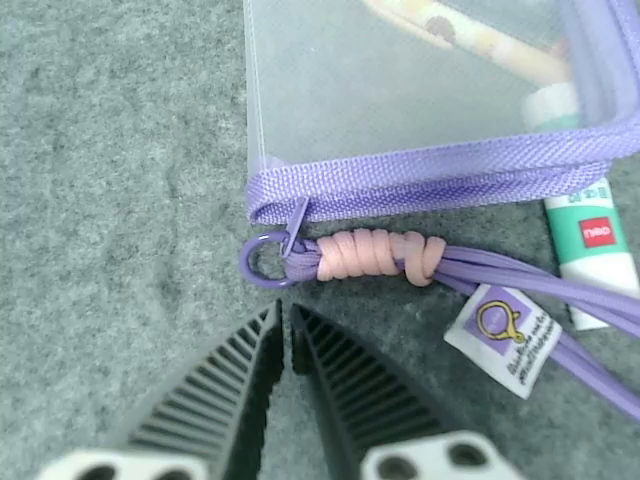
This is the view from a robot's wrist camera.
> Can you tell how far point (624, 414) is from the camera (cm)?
I'd say 13.8 centimetres.
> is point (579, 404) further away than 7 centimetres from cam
Yes.
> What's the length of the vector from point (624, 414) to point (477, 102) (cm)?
Around 11.4 centimetres, point to point.
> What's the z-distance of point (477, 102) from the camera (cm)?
16.8 centimetres, roughly.
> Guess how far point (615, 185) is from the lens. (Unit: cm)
15.8 centimetres.
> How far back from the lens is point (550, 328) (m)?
Estimated at 0.142 metres.
